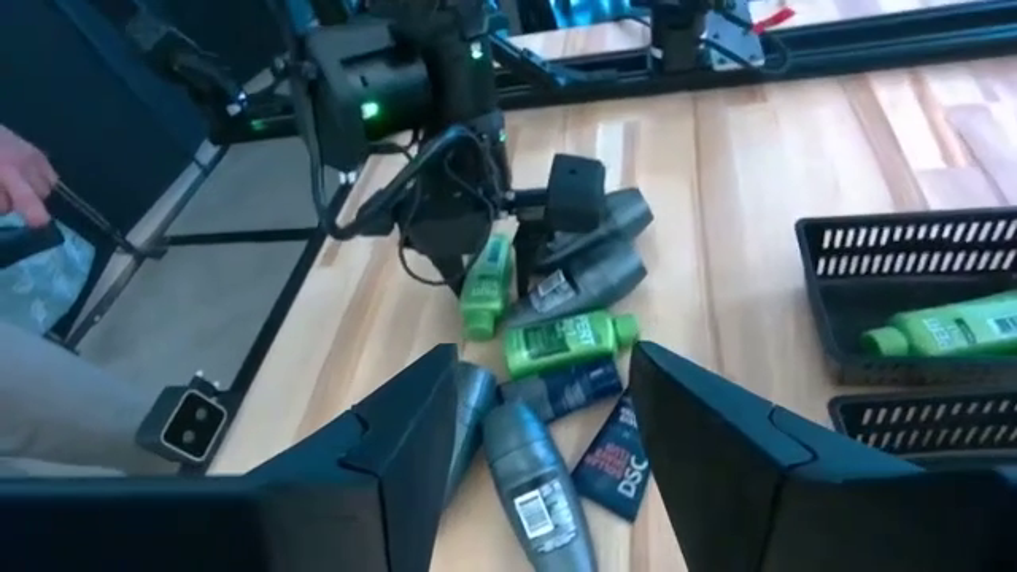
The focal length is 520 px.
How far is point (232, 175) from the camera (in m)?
2.374
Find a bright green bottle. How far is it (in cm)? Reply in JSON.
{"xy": [563, 342], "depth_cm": 36.4}
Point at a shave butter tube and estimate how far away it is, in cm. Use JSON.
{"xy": [556, 391], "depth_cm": 34.9}
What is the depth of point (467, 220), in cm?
31.6
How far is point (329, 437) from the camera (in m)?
0.067
